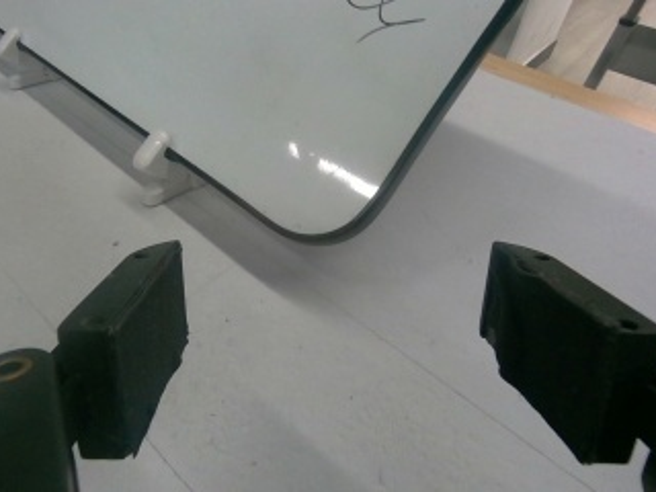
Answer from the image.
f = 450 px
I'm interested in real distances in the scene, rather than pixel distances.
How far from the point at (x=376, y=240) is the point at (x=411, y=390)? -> About 8 centimetres
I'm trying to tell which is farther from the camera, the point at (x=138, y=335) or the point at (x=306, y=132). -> The point at (x=306, y=132)
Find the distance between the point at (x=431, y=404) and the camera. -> About 18 centimetres
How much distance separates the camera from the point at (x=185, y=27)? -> About 23 centimetres
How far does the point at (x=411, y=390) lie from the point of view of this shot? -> About 18 centimetres
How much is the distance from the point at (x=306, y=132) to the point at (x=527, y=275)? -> About 13 centimetres
